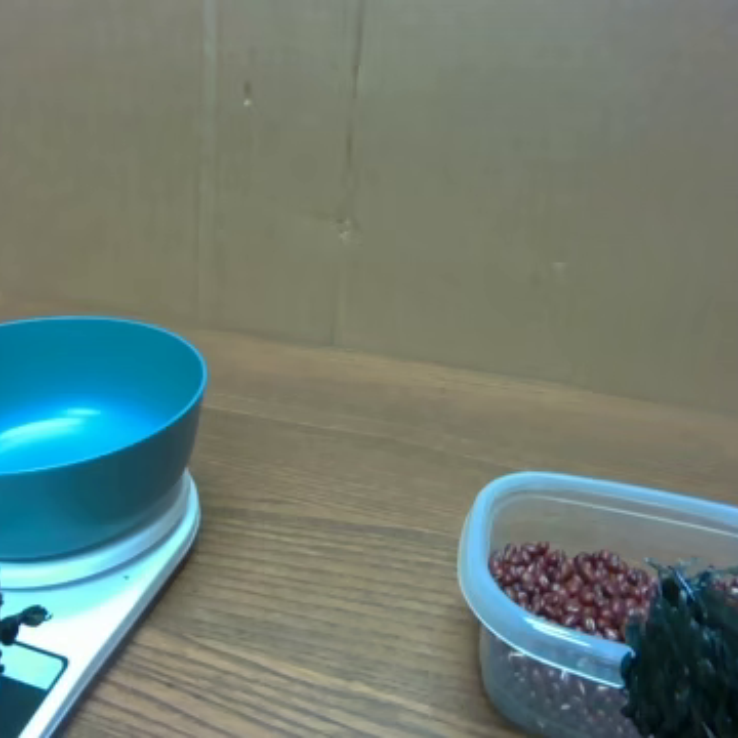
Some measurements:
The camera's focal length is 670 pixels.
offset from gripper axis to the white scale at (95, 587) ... 11.1 centimeters left, 15.8 centimeters down
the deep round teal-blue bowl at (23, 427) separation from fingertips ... 35.7 centimeters
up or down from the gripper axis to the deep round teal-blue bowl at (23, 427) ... down
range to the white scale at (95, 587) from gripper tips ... 25.9 centimeters
